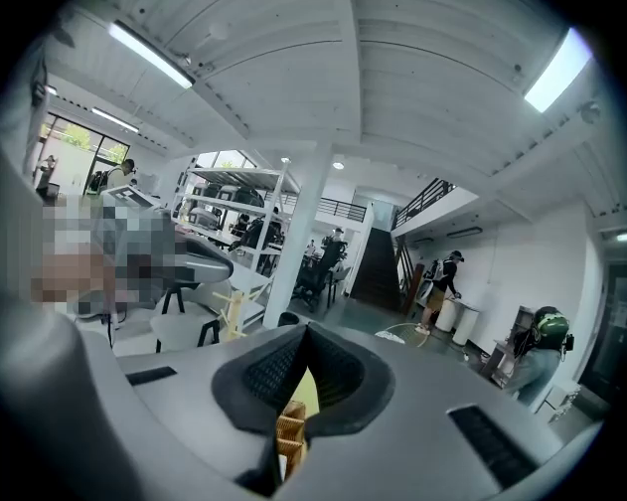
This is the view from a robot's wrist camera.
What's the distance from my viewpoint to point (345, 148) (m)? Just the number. 1.82
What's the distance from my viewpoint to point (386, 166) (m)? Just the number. 5.95
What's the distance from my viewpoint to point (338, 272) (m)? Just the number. 2.55
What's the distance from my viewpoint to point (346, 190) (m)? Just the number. 6.80
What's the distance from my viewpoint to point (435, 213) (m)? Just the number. 2.85
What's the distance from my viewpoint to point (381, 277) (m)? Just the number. 4.16
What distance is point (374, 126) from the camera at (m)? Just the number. 1.49
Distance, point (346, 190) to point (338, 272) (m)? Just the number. 5.49
